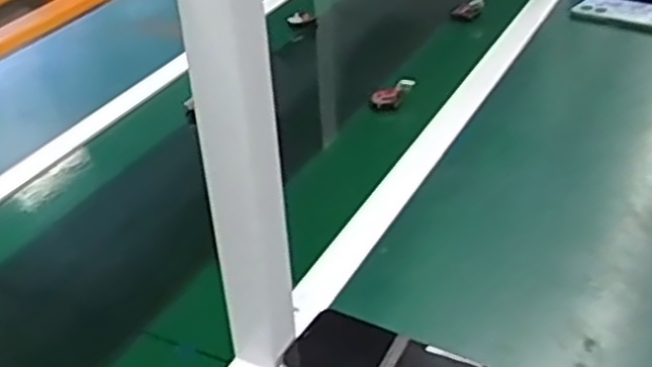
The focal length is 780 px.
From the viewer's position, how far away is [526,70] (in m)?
1.03

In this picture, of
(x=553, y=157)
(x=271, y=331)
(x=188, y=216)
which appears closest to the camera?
(x=271, y=331)

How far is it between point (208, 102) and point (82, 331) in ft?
1.20

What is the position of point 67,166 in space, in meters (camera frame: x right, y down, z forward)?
(-0.275, -0.019, 0.810)

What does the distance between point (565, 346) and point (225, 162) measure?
311 millimetres

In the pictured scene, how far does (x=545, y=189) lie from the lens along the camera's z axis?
2.670 feet

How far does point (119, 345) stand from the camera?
760 mm

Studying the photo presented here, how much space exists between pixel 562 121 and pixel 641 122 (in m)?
0.09

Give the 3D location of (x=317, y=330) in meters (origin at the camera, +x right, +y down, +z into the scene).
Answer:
(-0.007, 0.122, 0.648)

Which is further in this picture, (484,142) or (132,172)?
(484,142)

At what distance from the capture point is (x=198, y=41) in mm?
494

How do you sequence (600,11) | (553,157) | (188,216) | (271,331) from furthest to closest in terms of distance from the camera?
(600,11), (553,157), (188,216), (271,331)

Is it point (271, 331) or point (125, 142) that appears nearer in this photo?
point (271, 331)

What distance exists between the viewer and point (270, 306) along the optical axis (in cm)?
60.1

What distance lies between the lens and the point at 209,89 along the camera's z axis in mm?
510

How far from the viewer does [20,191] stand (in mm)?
827

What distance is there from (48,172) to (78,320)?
0.550ft

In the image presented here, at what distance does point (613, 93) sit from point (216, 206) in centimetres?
61.1

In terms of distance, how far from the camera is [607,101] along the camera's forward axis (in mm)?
963

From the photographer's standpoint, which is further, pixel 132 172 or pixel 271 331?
pixel 132 172

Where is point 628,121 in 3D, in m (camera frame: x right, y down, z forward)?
(0.330, -0.067, 0.905)

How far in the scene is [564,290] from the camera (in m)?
0.70

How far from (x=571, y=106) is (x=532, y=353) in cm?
45.3
